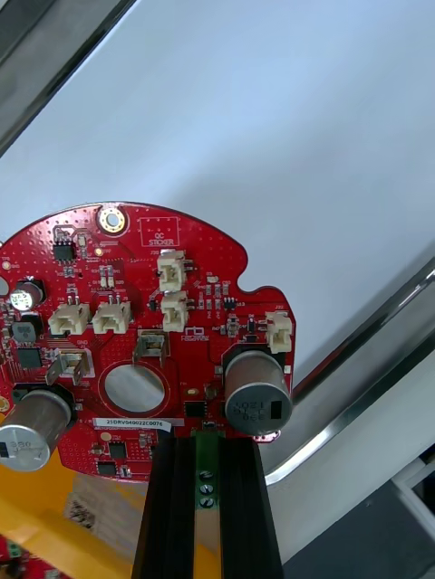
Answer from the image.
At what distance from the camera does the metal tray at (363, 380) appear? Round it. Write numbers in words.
twenty centimetres
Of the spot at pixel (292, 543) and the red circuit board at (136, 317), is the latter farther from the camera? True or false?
false
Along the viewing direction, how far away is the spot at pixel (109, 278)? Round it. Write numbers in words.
nine centimetres
